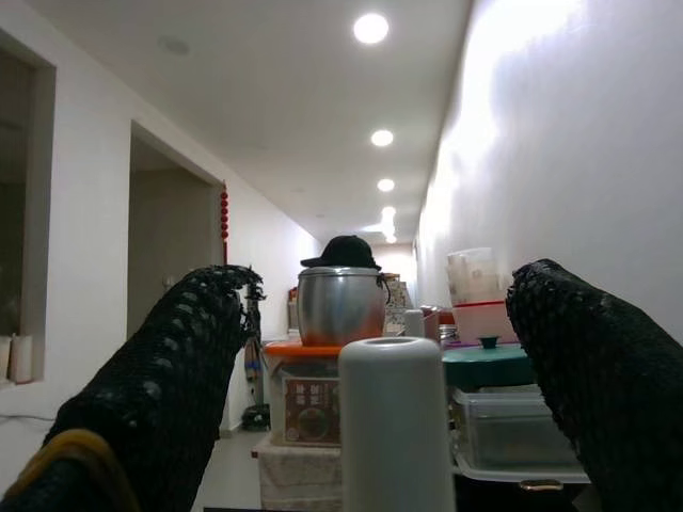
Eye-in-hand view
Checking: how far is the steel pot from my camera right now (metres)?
about 1.30 metres
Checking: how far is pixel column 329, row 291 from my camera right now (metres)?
about 1.31 metres
